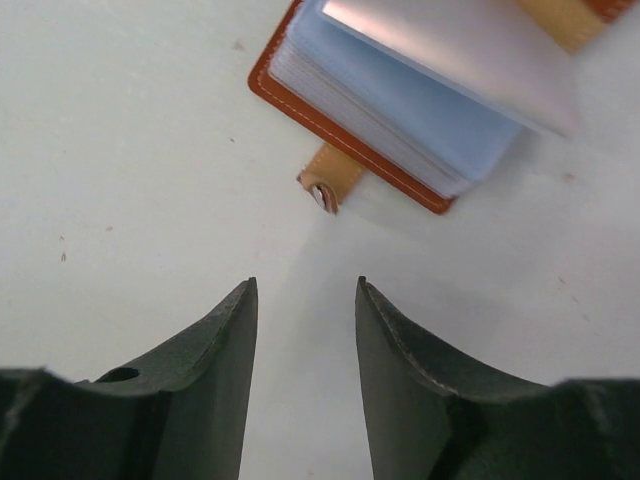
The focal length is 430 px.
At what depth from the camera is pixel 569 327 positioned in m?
0.243

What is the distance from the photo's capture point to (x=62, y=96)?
164mm

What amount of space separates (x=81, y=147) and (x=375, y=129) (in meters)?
0.119

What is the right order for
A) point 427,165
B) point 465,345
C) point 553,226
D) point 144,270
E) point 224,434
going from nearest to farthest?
1. point 224,434
2. point 427,165
3. point 144,270
4. point 553,226
5. point 465,345

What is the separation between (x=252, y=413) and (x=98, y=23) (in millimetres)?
197

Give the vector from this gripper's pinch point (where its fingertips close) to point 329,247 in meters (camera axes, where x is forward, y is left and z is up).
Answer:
(0.054, -0.010, 0.013)

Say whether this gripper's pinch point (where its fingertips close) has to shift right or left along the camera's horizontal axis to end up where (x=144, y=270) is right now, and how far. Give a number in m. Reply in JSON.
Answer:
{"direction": "left", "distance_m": 0.075}

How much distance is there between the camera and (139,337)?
208 millimetres

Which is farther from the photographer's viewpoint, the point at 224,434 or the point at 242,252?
the point at 242,252

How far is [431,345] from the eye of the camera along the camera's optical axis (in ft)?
0.297

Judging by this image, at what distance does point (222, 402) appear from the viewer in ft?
0.280

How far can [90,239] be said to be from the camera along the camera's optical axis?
0.186 metres

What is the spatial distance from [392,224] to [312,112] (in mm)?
66

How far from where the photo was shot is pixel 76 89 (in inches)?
6.45

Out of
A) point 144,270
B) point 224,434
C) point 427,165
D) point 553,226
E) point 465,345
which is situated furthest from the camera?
point 465,345

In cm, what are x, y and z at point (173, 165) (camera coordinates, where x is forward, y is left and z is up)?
(18.0, 6.2, 3.1)

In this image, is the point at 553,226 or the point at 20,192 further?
the point at 553,226

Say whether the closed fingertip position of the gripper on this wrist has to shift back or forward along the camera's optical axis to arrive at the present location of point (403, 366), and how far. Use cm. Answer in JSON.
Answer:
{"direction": "back", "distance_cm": 7.1}

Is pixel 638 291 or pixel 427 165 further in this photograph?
pixel 638 291

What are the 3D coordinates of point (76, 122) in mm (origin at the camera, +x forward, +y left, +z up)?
(168, 97, 47)

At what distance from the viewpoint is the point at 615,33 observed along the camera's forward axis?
0.185 meters

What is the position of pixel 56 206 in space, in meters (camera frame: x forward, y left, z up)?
(0.179, 0.112, 0.014)

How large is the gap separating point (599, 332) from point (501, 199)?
0.110m

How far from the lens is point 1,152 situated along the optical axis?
168mm

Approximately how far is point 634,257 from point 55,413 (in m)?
0.273

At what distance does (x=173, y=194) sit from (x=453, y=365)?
144 mm

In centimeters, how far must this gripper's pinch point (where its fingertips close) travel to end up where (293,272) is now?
5.7
